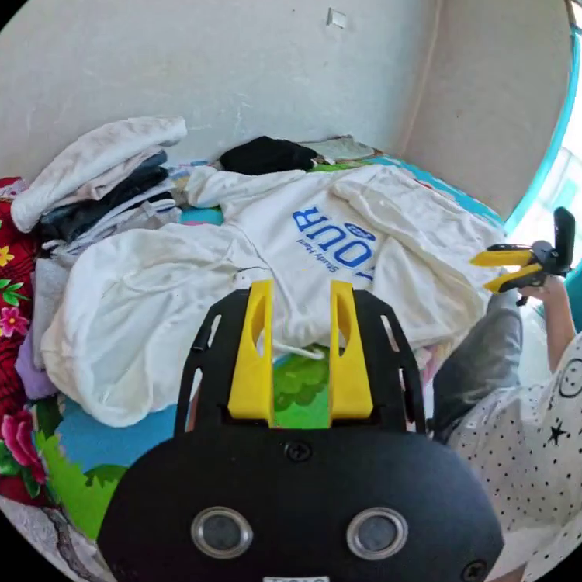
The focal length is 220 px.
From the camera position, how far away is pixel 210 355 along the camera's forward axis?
0.080 m

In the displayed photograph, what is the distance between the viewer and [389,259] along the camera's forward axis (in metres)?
0.425

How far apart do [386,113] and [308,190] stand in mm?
1101

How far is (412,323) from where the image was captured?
33.8 centimetres

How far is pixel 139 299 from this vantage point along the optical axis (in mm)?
299

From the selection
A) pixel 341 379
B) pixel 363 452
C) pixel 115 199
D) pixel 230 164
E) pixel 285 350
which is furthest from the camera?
pixel 230 164

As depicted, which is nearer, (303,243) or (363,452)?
(363,452)

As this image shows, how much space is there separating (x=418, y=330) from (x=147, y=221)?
589mm

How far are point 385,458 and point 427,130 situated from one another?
2093mm

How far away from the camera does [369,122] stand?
1026mm

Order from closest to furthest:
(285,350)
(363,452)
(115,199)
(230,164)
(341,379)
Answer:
(363,452) < (341,379) < (285,350) < (115,199) < (230,164)

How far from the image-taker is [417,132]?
1277 mm

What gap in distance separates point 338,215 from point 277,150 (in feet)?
1.542

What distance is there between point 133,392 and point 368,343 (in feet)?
1.017

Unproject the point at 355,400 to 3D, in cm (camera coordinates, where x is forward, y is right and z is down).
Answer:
(6.4, 2.0, 3.5)

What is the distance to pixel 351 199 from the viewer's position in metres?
0.563

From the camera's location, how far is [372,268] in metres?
0.409

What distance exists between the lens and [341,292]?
0.106m

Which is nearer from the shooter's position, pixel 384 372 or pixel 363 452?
pixel 363 452

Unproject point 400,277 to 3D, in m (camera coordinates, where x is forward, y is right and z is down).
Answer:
(0.396, 0.216, -0.025)

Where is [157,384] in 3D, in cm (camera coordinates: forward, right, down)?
(24.8, -17.8, 12.5)

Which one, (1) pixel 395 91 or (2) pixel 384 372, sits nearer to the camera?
(2) pixel 384 372

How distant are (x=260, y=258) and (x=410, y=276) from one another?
0.294 metres
